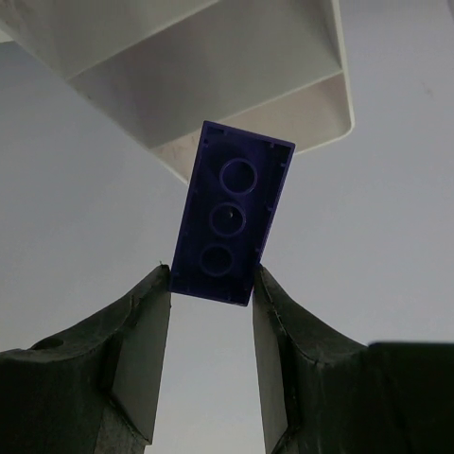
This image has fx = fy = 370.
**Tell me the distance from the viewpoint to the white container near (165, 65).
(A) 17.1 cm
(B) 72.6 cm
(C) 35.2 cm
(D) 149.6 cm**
(A) 17.1 cm

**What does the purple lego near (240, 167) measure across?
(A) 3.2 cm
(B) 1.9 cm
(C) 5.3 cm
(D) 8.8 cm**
(A) 3.2 cm

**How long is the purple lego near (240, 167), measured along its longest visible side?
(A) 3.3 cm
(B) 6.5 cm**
(B) 6.5 cm

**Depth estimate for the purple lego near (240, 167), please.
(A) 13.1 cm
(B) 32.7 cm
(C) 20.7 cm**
(A) 13.1 cm

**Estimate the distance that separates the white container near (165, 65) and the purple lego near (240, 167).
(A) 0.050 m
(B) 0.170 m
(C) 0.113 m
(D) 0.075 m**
(D) 0.075 m

